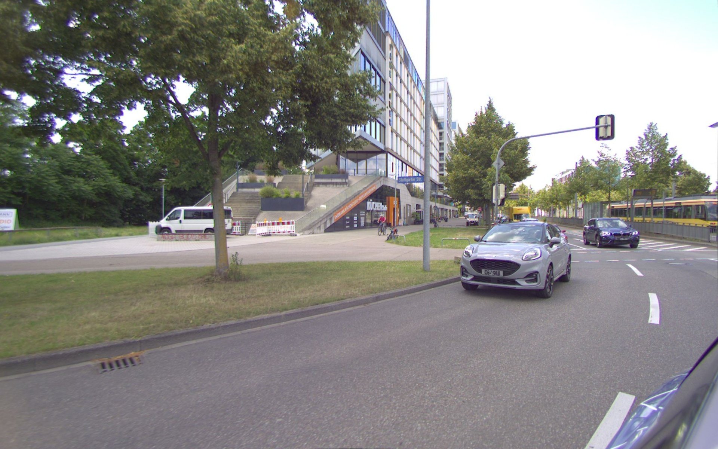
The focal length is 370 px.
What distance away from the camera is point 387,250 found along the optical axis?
17.8 meters

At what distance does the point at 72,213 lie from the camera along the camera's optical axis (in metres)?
39.6

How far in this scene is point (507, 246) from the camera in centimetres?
770

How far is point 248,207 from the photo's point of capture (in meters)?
34.3

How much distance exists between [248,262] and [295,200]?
70.0ft

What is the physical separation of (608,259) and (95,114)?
17.0m

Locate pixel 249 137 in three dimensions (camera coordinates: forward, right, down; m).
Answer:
(10.44, -2.94, -2.23)

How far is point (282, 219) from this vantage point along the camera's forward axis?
3226cm

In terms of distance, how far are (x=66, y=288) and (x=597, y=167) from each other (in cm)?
4457

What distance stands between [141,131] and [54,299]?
411 cm

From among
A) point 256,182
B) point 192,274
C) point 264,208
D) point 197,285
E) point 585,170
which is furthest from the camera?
point 585,170

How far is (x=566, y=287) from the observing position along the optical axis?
27.6ft

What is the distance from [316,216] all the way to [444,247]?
51.9ft

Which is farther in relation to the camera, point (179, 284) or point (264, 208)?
point (264, 208)

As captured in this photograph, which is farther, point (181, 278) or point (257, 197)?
point (257, 197)

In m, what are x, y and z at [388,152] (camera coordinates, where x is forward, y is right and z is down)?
(50.78, 4.67, -8.96)

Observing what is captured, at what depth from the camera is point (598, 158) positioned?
128 ft

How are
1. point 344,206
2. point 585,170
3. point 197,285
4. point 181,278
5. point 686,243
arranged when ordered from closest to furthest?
point 197,285 → point 181,278 → point 686,243 → point 344,206 → point 585,170

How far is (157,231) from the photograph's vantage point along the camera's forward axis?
25.5m

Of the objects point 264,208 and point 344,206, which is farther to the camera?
point 344,206

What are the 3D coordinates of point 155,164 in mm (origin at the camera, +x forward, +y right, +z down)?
(50642, -27103, -7323)

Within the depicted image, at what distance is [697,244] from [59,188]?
165 feet

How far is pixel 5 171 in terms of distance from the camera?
39275 mm
